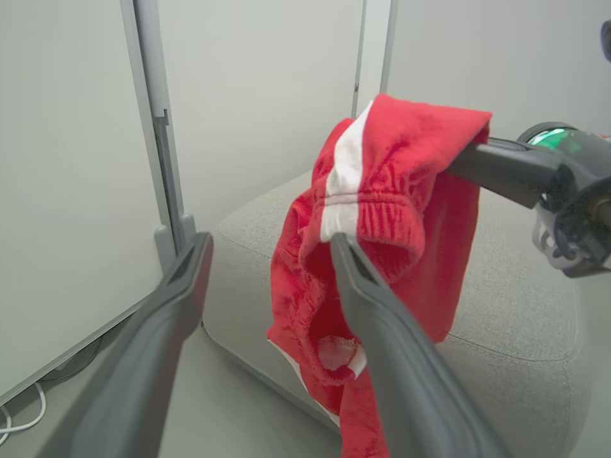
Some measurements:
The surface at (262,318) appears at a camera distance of 48.0 cm.
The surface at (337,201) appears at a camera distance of 11.4 cm.
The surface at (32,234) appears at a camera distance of 48.9 cm.
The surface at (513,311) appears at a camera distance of 36.1 cm.
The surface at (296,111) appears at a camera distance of 109.4 cm.
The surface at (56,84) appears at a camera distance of 46.0 cm.
